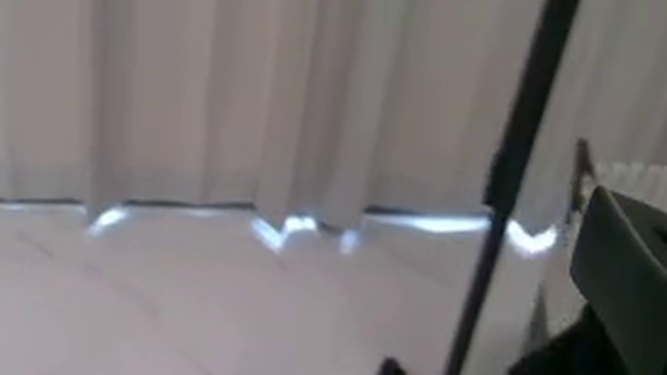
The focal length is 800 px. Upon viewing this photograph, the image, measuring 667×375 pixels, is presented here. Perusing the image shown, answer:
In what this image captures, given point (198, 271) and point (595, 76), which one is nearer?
point (198, 271)

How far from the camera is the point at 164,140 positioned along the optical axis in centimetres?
170.4

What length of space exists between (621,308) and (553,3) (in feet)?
2.533

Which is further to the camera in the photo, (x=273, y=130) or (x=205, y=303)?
(x=273, y=130)

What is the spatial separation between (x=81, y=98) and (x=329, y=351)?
721 millimetres

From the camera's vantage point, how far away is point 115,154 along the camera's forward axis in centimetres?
167.8

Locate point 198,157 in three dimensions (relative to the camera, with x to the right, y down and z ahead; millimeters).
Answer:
(-302, -66, 1746)

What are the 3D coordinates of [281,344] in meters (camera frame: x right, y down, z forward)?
(-0.094, 0.279, 1.393)

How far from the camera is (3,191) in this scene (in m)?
1.663

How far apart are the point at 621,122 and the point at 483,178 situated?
12.77 inches

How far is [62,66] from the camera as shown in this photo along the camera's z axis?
1565 millimetres

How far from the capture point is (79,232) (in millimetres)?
1606

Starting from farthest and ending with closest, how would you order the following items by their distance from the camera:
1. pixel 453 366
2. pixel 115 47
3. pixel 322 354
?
pixel 115 47, pixel 322 354, pixel 453 366

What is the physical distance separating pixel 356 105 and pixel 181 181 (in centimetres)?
42.0

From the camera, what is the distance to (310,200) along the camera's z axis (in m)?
1.830

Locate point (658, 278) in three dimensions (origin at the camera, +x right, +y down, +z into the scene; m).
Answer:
(0.071, 0.021, 0.186)

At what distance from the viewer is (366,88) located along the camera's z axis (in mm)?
1715

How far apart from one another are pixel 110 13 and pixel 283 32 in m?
0.350

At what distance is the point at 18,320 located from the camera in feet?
4.305

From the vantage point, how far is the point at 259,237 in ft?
5.656

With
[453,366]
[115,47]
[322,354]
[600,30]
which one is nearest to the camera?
[453,366]

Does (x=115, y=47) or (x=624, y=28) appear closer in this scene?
(x=115, y=47)

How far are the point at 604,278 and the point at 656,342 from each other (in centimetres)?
2.9
